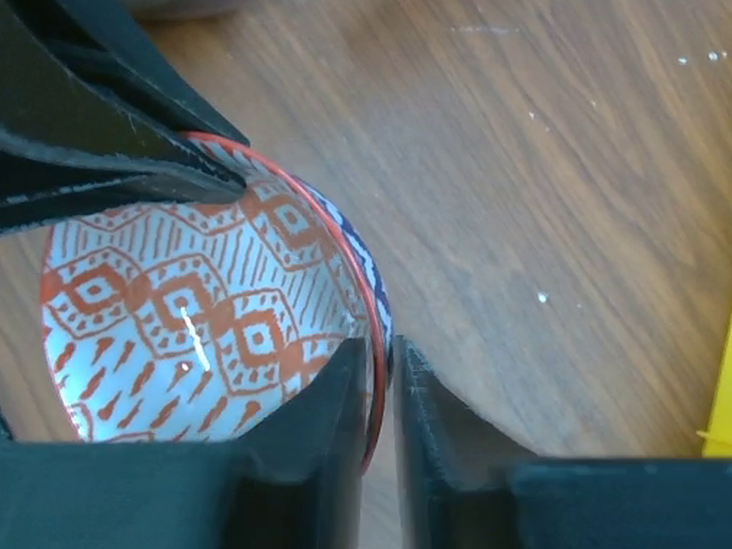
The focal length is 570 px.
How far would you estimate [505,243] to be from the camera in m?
0.317

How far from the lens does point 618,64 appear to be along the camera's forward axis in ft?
1.078

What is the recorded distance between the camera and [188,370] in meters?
0.195

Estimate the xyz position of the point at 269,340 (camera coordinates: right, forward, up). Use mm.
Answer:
(-32, 191, -22)

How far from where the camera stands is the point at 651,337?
31.0 cm

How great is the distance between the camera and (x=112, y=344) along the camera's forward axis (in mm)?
187

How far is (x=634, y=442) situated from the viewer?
0.994ft

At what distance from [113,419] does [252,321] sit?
0.179 feet

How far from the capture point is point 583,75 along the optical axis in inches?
12.91

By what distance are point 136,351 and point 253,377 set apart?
0.039 metres

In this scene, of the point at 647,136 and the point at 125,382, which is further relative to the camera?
the point at 647,136

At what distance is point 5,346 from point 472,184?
10.69 inches

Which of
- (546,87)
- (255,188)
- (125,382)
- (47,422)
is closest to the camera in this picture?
(255,188)

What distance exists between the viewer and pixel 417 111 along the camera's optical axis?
0.326m

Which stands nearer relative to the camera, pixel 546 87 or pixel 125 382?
pixel 125 382

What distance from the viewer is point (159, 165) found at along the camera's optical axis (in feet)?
0.429

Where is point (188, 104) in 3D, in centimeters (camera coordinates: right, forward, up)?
(-4.4, 14.3, 4.2)

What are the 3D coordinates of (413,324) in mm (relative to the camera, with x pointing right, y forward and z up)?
(26, 312, -27)

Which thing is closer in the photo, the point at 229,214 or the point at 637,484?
the point at 637,484

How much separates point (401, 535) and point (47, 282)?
0.218 meters

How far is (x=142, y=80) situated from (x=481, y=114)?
23.3 centimetres

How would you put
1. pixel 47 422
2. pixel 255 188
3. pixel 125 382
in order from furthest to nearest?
pixel 47 422
pixel 125 382
pixel 255 188

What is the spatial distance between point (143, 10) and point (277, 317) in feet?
0.717
